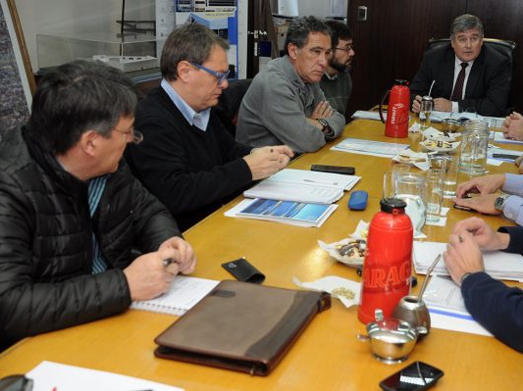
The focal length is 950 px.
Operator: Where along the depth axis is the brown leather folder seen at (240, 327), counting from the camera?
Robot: 222cm
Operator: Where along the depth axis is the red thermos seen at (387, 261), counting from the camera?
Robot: 227cm
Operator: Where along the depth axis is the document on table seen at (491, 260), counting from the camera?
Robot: 268cm
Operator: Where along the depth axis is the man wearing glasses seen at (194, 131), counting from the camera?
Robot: 344cm
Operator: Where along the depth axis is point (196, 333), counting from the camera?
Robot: 219cm
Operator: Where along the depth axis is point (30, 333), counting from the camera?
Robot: 225cm
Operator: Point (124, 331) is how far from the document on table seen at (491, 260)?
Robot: 104cm
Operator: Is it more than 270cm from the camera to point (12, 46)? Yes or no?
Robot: Yes
